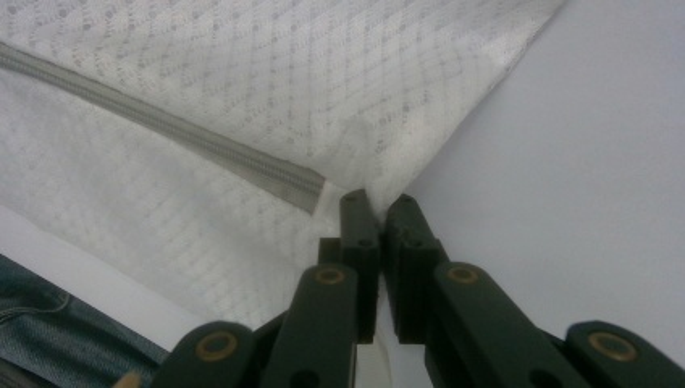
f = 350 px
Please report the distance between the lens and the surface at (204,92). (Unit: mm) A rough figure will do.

113

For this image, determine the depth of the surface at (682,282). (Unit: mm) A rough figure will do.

127

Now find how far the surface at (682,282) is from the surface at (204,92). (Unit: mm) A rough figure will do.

180

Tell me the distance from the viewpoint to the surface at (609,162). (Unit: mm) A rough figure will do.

123

